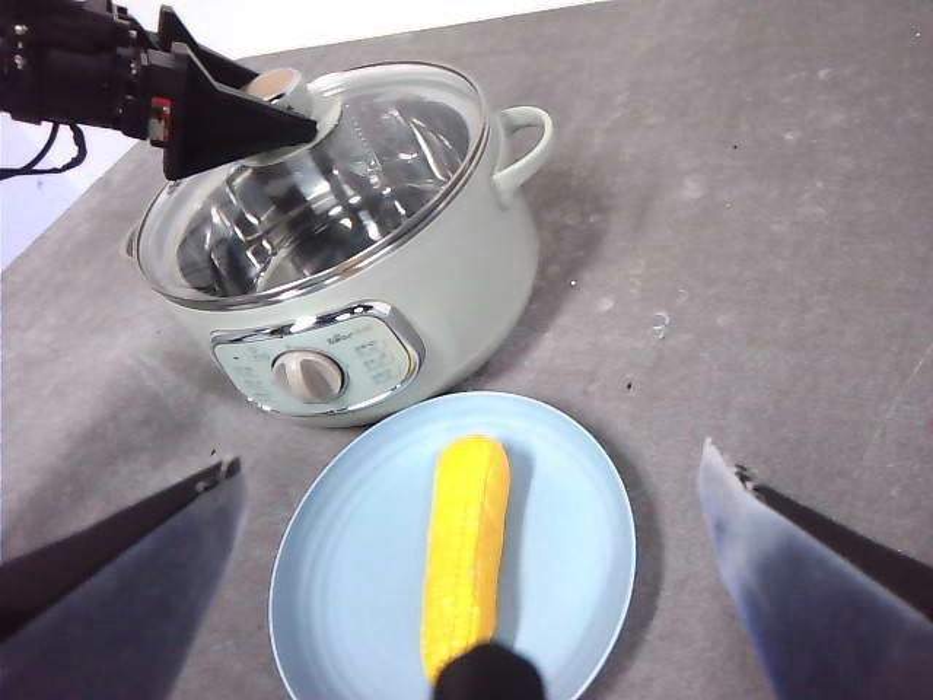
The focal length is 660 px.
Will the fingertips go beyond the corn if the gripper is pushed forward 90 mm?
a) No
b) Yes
a
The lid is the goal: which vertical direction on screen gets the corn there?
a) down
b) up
b
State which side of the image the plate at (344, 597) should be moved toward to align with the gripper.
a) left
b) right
b
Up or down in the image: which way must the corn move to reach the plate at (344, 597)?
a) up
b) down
b
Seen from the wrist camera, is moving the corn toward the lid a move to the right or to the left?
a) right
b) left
b
